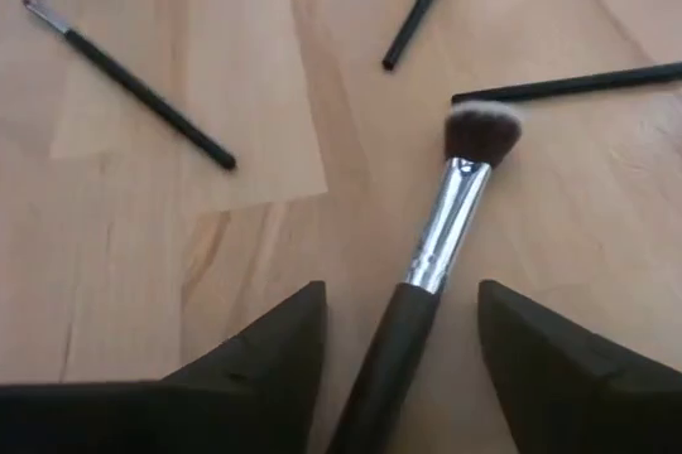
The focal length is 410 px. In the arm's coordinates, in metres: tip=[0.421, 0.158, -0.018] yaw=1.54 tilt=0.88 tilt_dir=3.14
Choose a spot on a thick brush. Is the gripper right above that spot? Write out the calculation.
Thick brush: pixel (440, 240)
Going straight down, the gripper lands at: (405, 298)
Offset right in the image ≈ 0.008 m
Offset up in the image ≈ 0.010 m
Image right, in the arm's axes = (cos(yaw), sin(yaw)) = (cos(1.54), sin(1.54)) = (0.031, 1.000)
Image up, in the arm's axes = (-sin(yaw), cos(yaw)) = (-1.000, 0.031)
Move = offset right × image right + offset up × image up = 0.008 × (0.031, 1.000) + 0.010 × (-1.000, 0.031) = (-0.010, 0.008) m
Target = tip + move = (0.421, 0.158) + (-0.010, 0.008) = (0.411, 0.166) m
Length of the move = √((-0.010)² + 0.008²) = 0.013 m
Lined up (within 0.02 m)? 0.013 < 0.02, so yes
